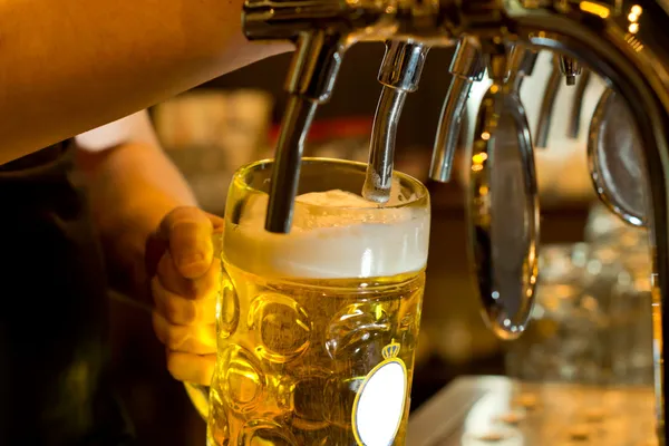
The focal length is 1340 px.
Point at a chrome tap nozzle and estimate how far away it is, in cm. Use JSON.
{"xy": [390, 113], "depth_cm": 64.7}
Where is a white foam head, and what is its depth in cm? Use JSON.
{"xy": [331, 238], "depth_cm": 67.8}
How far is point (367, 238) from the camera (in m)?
0.681
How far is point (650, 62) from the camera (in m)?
0.536
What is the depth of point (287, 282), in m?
0.686
